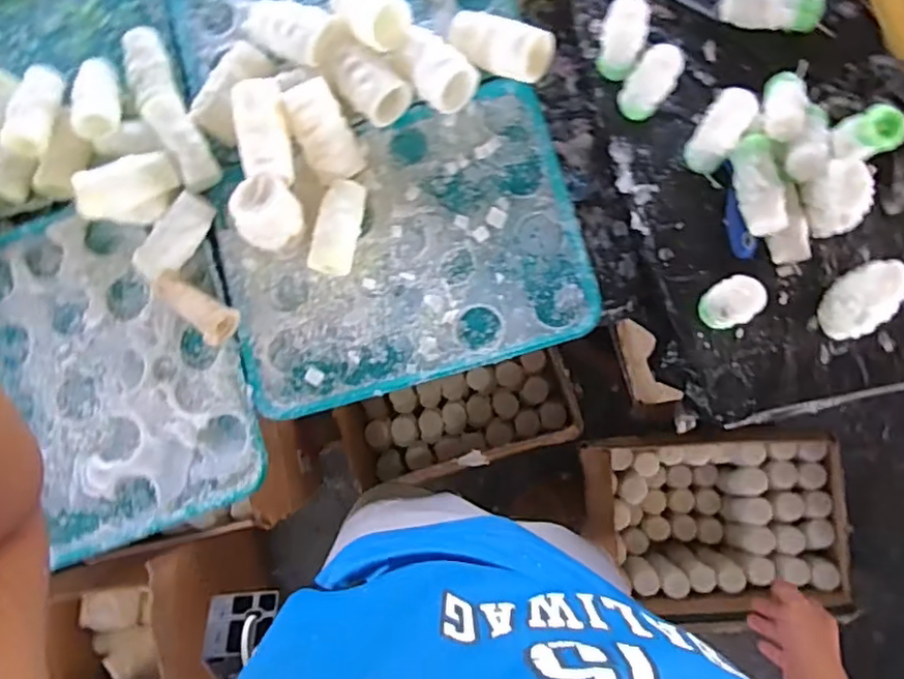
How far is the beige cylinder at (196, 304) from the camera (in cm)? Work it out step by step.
Edges: (165, 272), (232, 336)
True size ≈ 11.6 cm
Size in the image = √((232 - 165)² + (336 - 272)²) = 93 px
Focal length ≈ 640 px
Depth = focal length · true size / size in the image = 640 · 11.6 / 93 = 79.8 cm
